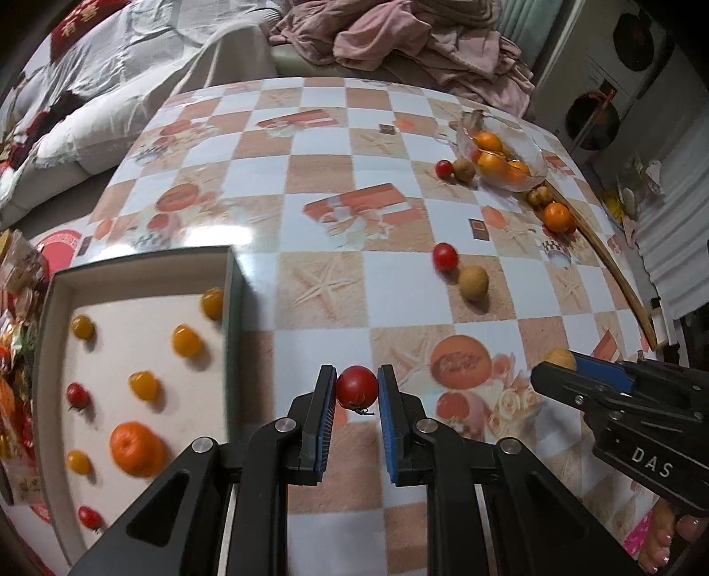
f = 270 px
Estimate the distance from the camera to the cherry tomato near (355,387).

0.112m.

In the real world, how wide is the cherry tomato near (355,387)?

0.019m.

hey which is further back, the red tomato near (444,169) or the white tray near (134,298)

The red tomato.

